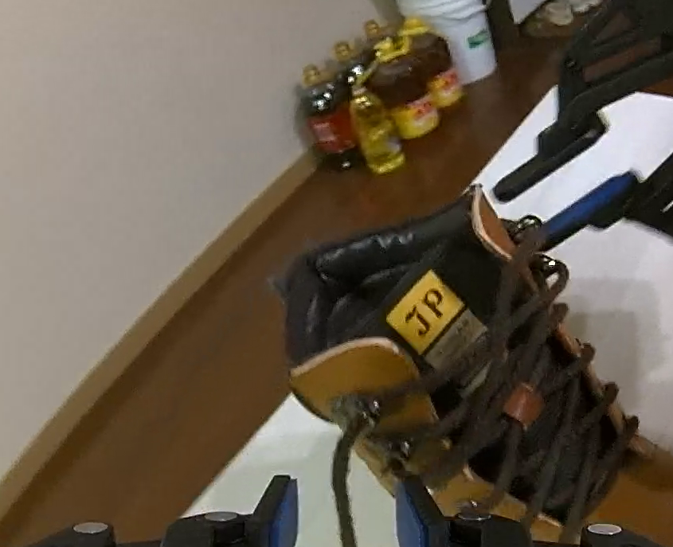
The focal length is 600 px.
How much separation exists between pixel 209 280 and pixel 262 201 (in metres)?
0.323

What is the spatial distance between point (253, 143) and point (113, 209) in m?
0.517

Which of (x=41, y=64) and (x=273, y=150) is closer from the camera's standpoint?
(x=41, y=64)

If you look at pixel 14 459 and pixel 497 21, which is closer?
pixel 14 459

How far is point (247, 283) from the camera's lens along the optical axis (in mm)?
1773

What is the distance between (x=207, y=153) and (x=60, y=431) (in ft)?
3.146

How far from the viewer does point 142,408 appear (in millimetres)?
1563

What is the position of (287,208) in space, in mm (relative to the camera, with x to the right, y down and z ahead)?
(-162, -220, 1976)

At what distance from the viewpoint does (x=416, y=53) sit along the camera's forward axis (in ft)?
6.019

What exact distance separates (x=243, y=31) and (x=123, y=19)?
0.403m

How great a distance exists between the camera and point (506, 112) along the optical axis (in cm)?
190.5

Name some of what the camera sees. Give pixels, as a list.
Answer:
- tan leather lace-up boot [470, 394]

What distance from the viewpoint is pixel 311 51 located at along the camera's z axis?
1935 millimetres

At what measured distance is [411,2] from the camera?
1.984 meters

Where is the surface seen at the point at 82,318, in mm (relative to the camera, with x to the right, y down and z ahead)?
(-740, 116, 1613)

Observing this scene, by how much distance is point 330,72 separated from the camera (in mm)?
1978

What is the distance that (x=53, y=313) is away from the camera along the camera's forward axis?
154.3cm

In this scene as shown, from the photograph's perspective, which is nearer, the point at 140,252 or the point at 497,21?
the point at 140,252
